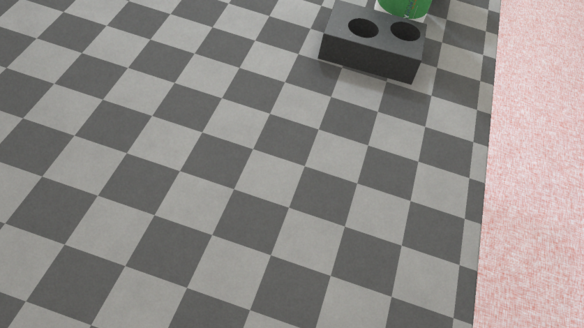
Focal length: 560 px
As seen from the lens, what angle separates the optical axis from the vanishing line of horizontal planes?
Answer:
about 49 degrees
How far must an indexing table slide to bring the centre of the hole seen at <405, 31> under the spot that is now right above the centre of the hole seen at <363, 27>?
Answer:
about 5.0 cm
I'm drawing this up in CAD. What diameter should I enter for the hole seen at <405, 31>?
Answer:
about 3.6 cm
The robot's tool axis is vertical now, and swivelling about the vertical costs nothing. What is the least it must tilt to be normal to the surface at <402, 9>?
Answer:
about 90 degrees
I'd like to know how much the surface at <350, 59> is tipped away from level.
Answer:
about 90 degrees
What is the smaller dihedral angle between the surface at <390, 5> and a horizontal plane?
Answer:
about 90 degrees
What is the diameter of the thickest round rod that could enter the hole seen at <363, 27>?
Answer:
about 3.6 cm
